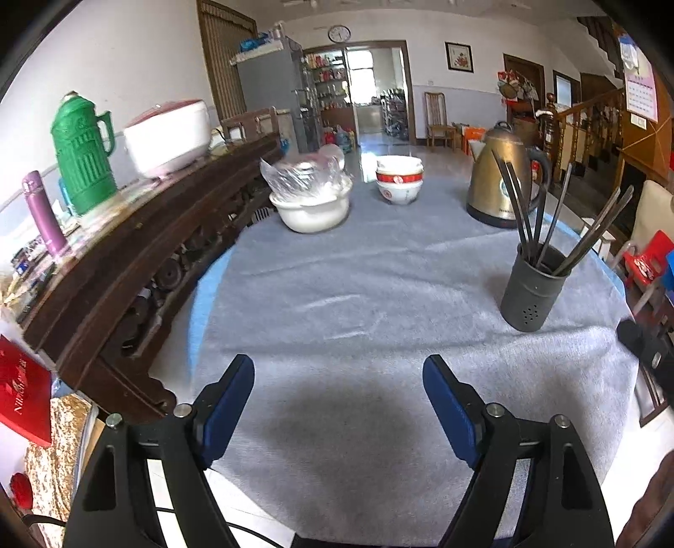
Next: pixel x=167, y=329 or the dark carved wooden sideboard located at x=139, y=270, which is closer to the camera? The dark carved wooden sideboard located at x=139, y=270, by the look of it.
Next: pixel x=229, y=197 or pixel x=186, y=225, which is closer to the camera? Pixel x=186, y=225, by the look of it.
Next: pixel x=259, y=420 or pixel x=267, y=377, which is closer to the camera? Pixel x=259, y=420, by the look of it.
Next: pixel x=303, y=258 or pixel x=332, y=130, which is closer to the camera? Pixel x=303, y=258, by the look of it.
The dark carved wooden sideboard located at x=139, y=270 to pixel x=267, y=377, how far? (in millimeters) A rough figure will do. I'd say 270 millimeters.
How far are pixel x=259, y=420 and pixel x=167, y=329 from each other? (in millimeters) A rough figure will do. Around 273 millimeters.
